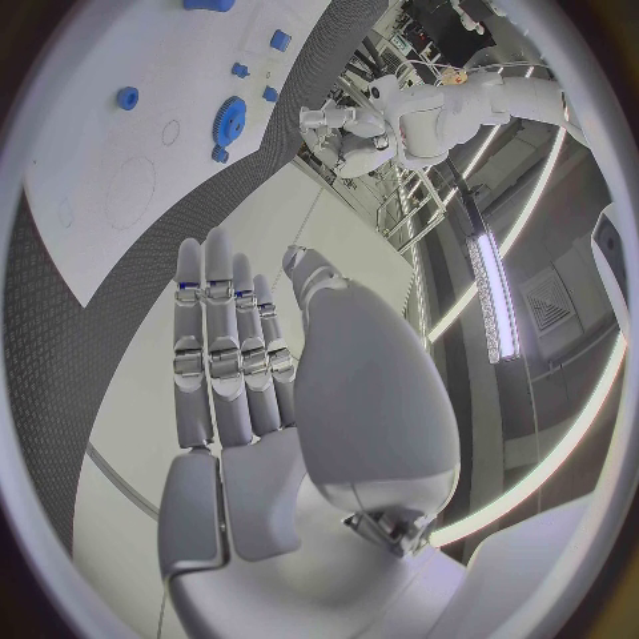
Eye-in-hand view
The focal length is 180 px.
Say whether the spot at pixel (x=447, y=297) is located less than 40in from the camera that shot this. no
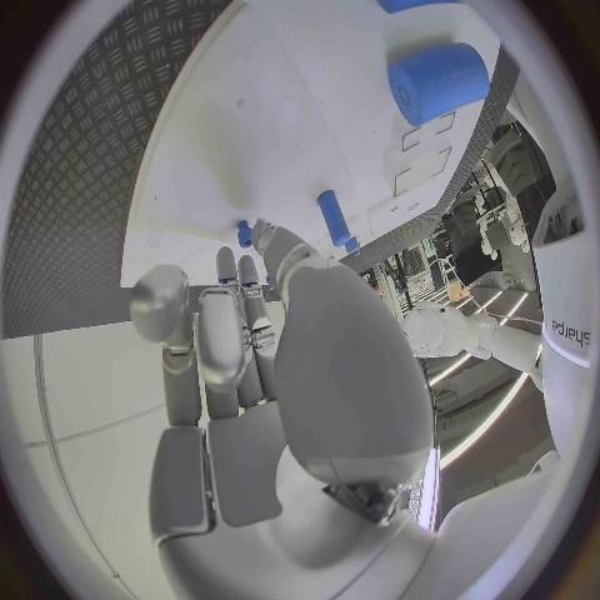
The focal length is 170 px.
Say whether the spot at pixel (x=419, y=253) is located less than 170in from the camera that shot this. yes
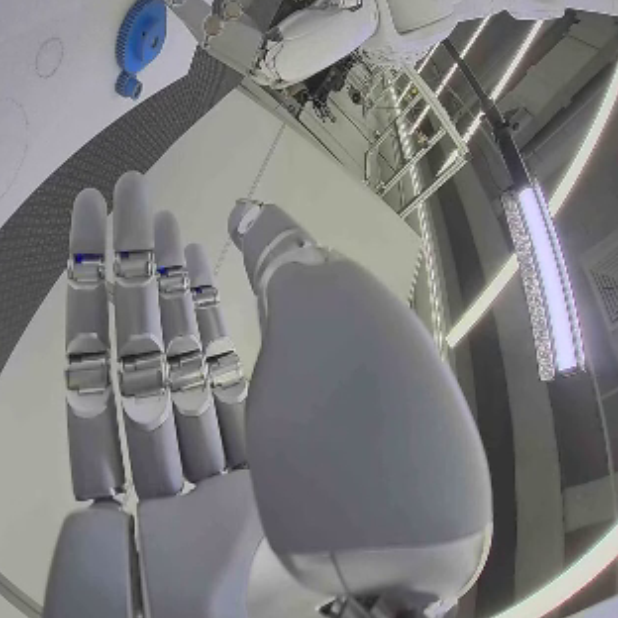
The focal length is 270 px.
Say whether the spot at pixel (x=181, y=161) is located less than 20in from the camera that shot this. no
